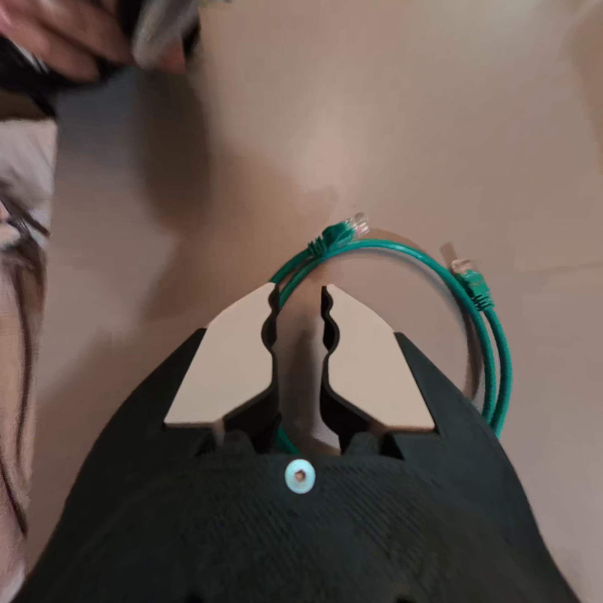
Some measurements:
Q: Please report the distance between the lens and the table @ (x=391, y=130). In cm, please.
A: 20.6 cm
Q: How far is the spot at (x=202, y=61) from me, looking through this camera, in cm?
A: 18.7 cm
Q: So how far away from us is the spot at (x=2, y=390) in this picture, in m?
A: 0.188 m
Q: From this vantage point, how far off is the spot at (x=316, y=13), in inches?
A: 8.3 in
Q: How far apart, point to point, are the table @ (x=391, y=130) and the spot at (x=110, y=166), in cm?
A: 20.8 cm
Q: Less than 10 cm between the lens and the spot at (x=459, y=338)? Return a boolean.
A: false
